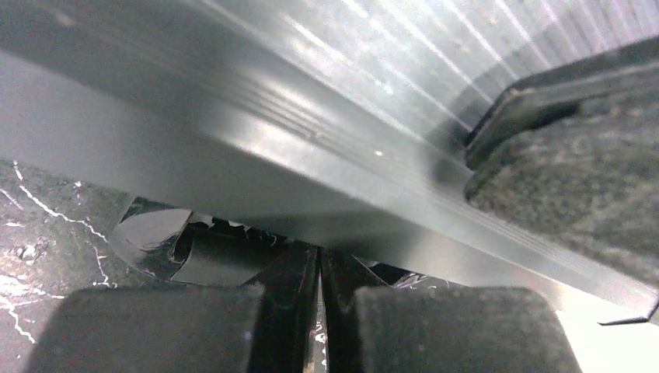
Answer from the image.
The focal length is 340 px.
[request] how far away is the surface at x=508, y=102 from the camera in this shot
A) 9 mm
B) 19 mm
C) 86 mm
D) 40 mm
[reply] D
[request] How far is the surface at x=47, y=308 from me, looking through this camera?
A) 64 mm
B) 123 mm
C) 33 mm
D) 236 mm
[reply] B
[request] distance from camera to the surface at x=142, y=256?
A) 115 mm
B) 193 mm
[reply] A
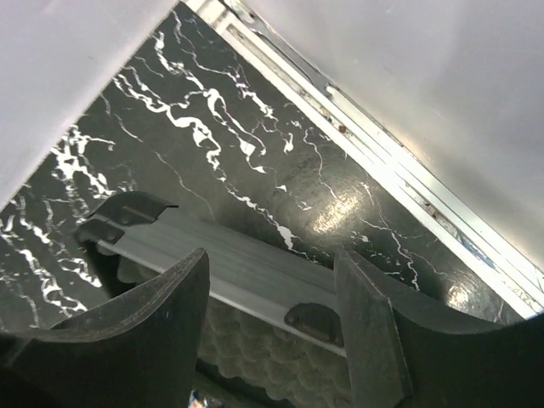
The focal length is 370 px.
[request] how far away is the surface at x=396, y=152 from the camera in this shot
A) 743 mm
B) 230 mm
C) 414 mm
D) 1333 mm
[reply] C
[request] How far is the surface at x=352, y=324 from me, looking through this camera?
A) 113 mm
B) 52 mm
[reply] A
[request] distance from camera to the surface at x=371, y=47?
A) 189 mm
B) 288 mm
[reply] B
